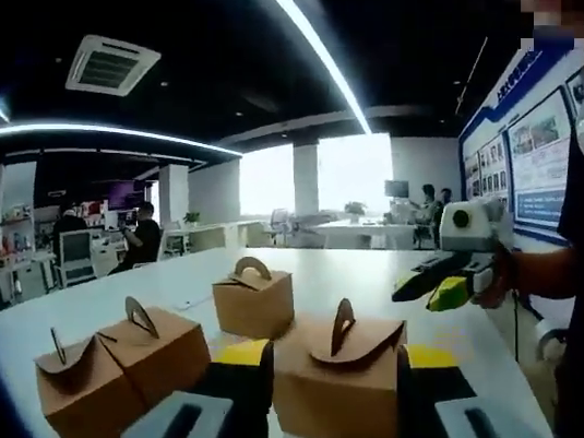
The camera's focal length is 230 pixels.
1. Compute the depth of pixel (171, 152) in camera coordinates. Use metres. Answer in a sentence.
Its depth is about 4.75 metres.
2. Compute the depth of pixel (252, 161) in camera coordinates. Use metres. Answer in a sentence.
Its depth is about 5.48 metres.
3. Compute the depth of pixel (349, 152) in camera coordinates. Use metres. Answer in a sentence.
Its depth is about 4.59 metres.
4. Compute the depth of pixel (336, 280) in camera coordinates. Use metres. Answer in a sentence.
Its depth is about 0.58 metres.
5. Compute the depth of pixel (516, 238) in camera coordinates. Use metres. Answer in a sentence.
Its depth is about 1.44 metres.
